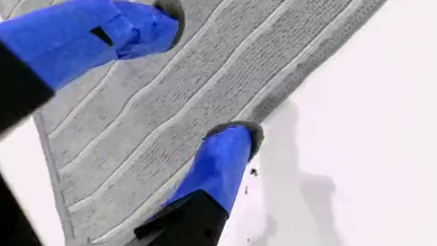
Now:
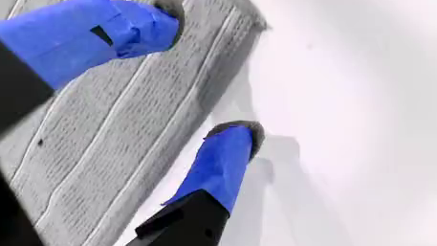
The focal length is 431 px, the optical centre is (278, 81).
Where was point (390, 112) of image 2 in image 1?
out of view
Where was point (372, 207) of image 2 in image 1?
out of view
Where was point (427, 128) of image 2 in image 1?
out of view
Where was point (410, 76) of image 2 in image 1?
out of view
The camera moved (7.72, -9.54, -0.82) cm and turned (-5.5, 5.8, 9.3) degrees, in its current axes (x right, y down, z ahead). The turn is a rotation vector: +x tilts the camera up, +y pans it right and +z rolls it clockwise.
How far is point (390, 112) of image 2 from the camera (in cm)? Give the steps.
In image 1: out of view, so can't triangulate
Estimated depth ≈ 15.4 cm
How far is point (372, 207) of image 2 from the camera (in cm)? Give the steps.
In image 1: out of view, so can't triangulate
Estimated depth ≈ 15.7 cm
